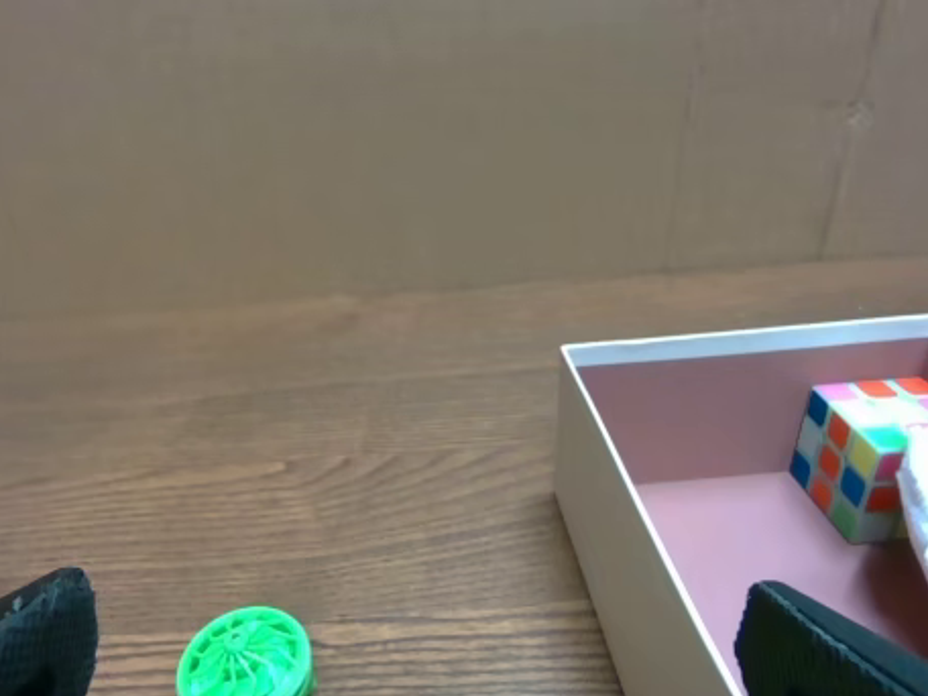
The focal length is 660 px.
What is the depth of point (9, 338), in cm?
58.0
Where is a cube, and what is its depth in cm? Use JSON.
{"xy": [863, 414], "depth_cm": 31.0}
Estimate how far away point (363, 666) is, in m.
0.28
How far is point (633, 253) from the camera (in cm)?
60.0
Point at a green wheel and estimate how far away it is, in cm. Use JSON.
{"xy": [245, 678], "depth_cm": 24.8}
